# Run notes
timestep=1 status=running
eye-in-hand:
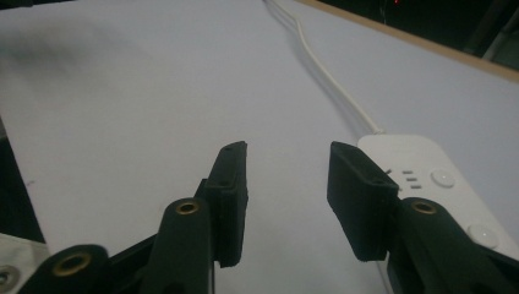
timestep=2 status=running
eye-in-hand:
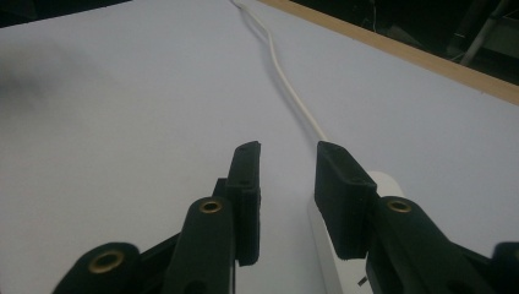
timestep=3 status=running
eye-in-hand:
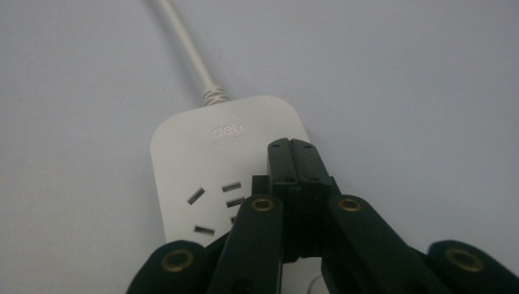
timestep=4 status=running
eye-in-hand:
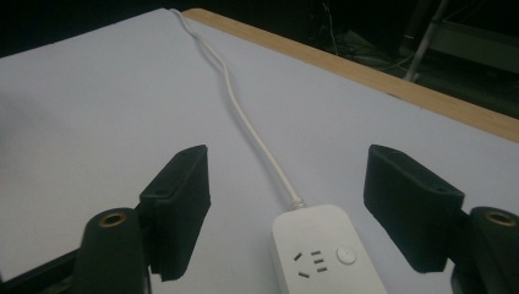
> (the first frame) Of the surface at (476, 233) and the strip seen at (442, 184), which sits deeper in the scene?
strip seen at (442, 184)
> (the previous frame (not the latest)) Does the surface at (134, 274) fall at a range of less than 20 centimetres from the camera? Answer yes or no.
yes
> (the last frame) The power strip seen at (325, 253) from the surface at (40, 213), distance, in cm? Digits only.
26.4
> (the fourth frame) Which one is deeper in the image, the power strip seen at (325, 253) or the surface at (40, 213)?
surface at (40, 213)
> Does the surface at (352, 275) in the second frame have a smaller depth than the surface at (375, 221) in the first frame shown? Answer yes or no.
no
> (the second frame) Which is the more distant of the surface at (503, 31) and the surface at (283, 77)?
surface at (503, 31)
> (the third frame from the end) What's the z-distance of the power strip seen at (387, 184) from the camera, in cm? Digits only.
20.3
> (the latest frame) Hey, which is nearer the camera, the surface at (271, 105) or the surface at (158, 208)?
surface at (158, 208)
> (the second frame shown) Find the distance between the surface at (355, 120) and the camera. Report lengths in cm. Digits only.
29.9
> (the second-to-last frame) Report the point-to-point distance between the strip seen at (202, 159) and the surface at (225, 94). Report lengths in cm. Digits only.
4.2
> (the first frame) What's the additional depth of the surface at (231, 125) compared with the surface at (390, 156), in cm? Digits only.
6.3
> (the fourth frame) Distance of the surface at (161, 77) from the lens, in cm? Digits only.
42.4
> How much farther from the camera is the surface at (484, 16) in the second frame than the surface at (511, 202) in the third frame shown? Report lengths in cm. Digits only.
108.7
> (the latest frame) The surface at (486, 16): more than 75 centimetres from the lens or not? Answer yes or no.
yes
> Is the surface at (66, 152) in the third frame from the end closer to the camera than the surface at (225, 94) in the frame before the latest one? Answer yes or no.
no
